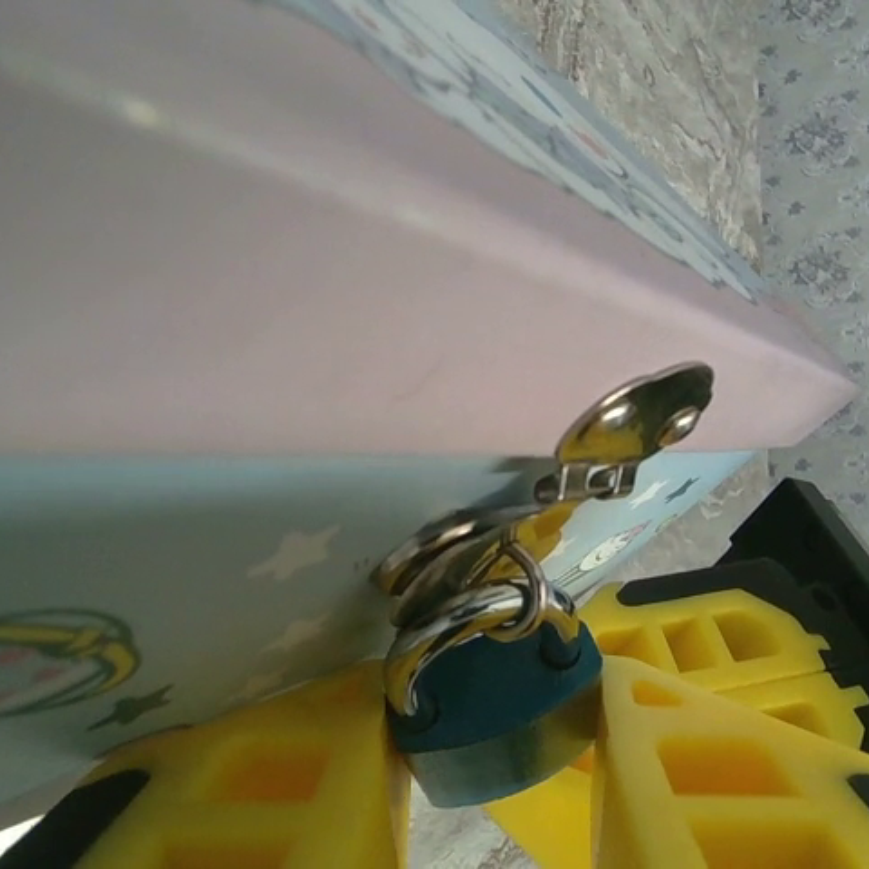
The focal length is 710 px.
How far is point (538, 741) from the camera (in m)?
0.077
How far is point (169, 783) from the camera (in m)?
0.062
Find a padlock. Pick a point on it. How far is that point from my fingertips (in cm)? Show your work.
Where the fingertips would meet: at (494, 702), depth ≈ 9.3 cm
Padlock: at (506, 714), depth ≈ 7.5 cm
Forward = object depth - fingertip depth = 7.5 - 9.3 = -1.8 cm
Right of the fingertips ≈ 0.1 cm
Down from the fingertips ≈ -0.6 cm
Straight-line distance = sqrt(forward^2 + right^2 + down^2) = sqrt((-1.8)^2 + 0.1^2 + (-0.6)^2) = 1.9 cm
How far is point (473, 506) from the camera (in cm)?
7.4
